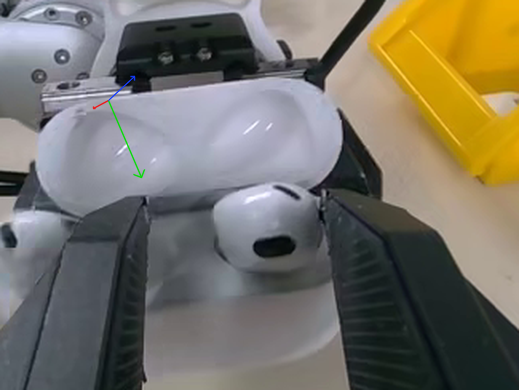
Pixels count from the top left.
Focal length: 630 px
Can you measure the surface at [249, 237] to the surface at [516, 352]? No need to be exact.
2 inches
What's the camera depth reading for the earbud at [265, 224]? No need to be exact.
4 inches
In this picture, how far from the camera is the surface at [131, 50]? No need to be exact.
6 inches
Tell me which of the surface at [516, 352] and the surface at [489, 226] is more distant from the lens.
the surface at [489, 226]
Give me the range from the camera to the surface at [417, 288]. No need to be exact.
3 inches
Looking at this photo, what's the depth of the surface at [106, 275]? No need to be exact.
3 inches
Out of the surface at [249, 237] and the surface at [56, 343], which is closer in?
the surface at [56, 343]
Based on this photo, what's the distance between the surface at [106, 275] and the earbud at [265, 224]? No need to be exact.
2 inches
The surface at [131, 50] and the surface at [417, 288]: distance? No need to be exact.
5 inches
